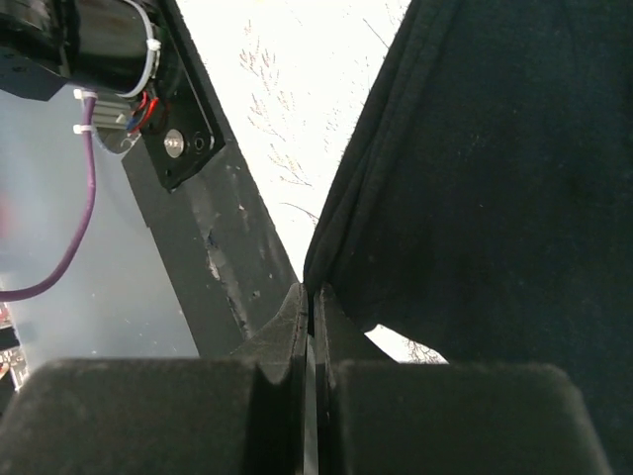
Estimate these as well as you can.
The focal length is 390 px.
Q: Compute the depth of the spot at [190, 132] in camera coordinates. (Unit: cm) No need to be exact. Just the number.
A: 27
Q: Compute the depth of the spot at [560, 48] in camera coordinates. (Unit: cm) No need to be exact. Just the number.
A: 15
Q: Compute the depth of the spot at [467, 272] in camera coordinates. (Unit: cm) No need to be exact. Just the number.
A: 18
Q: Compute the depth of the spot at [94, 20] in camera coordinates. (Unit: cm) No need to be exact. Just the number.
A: 23
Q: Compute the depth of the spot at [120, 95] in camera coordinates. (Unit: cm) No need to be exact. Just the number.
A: 28
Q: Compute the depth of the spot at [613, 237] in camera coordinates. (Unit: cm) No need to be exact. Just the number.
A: 15
